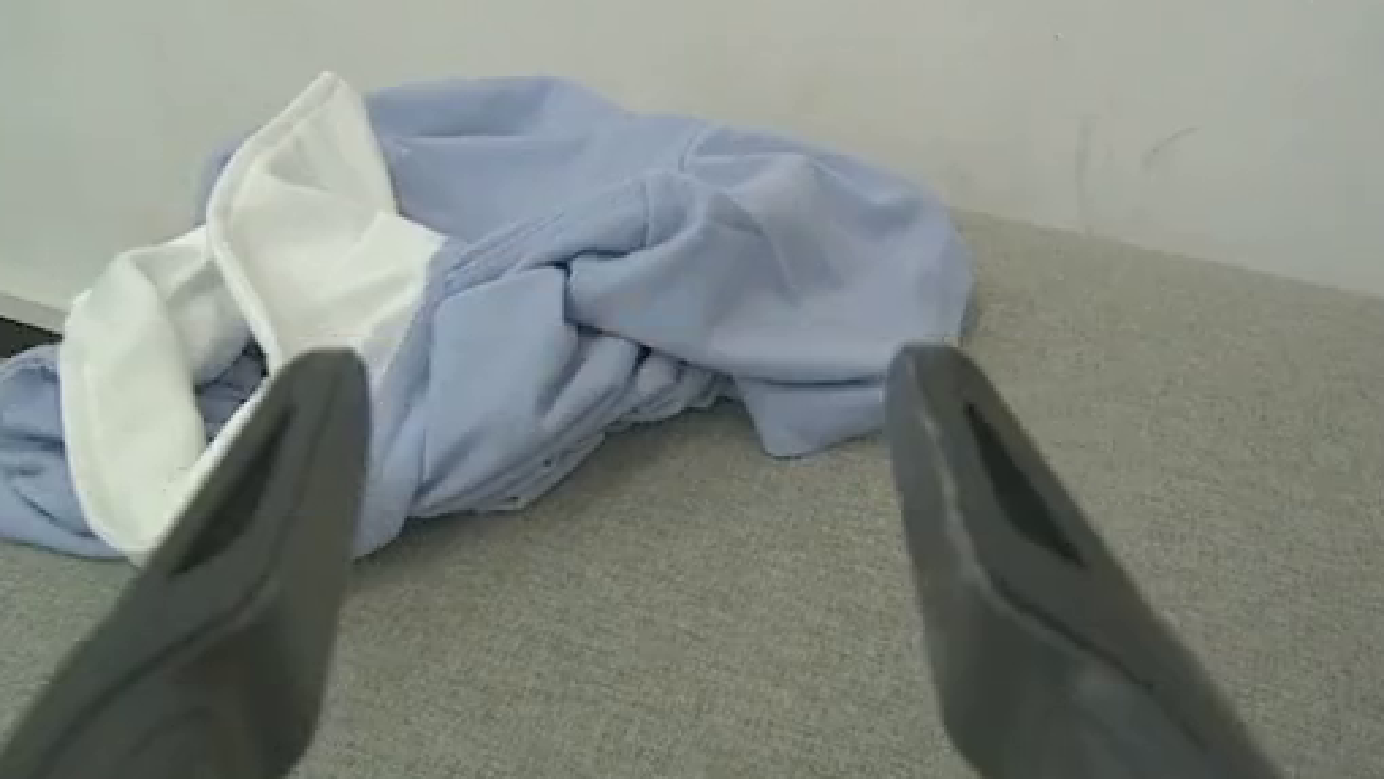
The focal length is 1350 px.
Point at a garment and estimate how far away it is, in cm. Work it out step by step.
Location: (582, 264)
Opposite edges: (72, 316), (968, 306)
Apparent span = sqrt((968 - 72)^2 + (316 - 306)^2) = 896 px
True span ≈ 26.8 cm
Distance from the camera = focal length * true span / apparent span = 1350 * 26.8 / 896 = 40.4 cm
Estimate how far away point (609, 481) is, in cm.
37.0
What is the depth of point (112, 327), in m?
0.364
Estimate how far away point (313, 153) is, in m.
0.432
